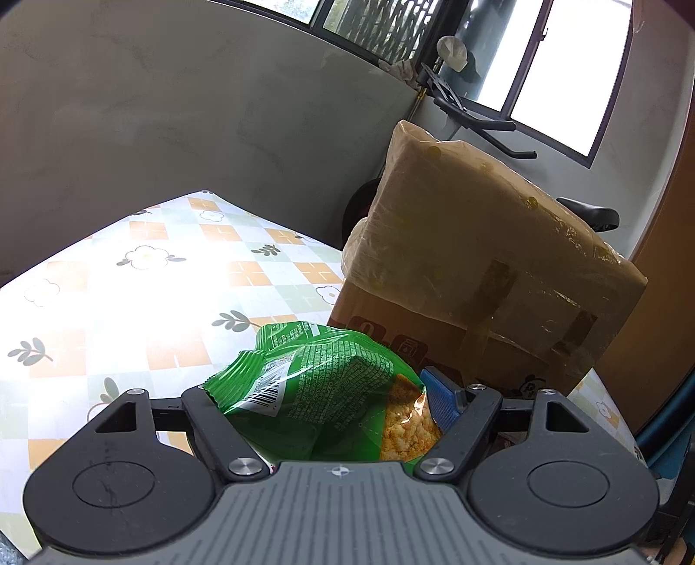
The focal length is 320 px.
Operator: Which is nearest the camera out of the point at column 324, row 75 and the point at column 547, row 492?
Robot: The point at column 547, row 492.
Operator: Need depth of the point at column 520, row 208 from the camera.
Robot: Close to 224 mm.
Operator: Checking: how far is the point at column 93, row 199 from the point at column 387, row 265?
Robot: Estimated: 1038 mm.
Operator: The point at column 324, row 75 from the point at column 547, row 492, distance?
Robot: Around 1381 mm.
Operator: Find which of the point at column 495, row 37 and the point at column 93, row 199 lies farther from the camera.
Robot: The point at column 495, row 37, it's more distant.
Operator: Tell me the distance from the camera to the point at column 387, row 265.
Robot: Around 273 mm.
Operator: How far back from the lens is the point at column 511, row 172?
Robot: Somewhere near 221 mm.
